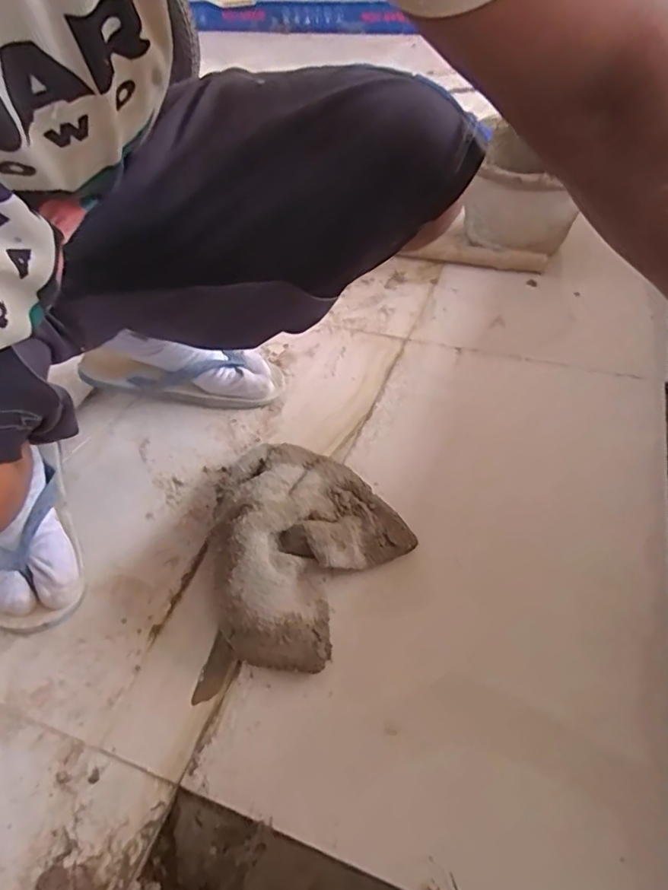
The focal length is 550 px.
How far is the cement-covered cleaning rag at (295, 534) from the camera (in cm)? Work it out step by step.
Edges: (305, 448), (305, 673)
Physical size ≈ 21.2 cm
Size in the image = 673 - 448 = 225 px
Distance from the camera = focal length * physical size / size in the image = 550 * 21.2 / 225 = 51.8 cm
